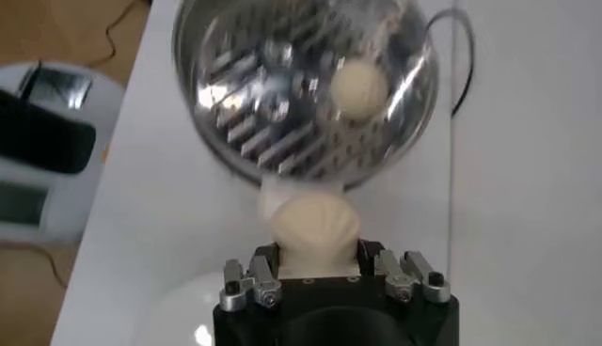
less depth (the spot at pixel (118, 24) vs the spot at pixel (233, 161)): The spot at pixel (233, 161).
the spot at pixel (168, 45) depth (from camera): 0.54 m.
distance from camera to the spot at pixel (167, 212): 0.48 m.
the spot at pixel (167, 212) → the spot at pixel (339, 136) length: 0.29 m.
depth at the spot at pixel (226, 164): 0.37 m.
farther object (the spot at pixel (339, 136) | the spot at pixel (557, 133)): The spot at pixel (557, 133).
